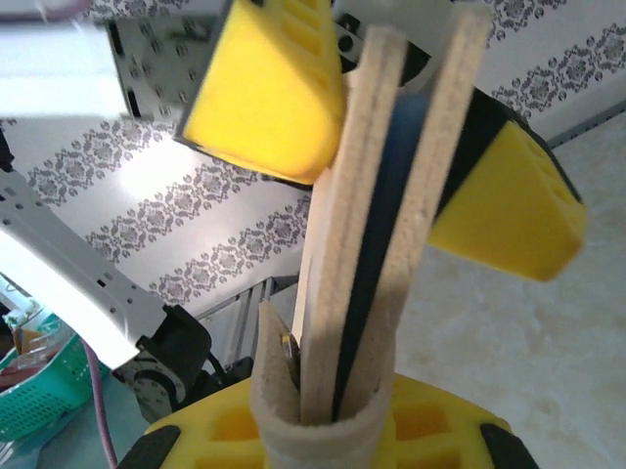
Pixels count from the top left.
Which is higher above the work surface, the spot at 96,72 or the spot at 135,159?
the spot at 96,72
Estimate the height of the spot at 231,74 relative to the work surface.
28.4 cm
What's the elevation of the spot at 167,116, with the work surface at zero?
29.5 cm
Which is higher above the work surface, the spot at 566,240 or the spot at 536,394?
the spot at 566,240
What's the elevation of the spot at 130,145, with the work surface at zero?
31.4 cm
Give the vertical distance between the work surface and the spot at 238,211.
13.4 cm
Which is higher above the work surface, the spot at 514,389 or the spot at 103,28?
the spot at 103,28
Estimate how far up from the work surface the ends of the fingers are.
21.6 cm
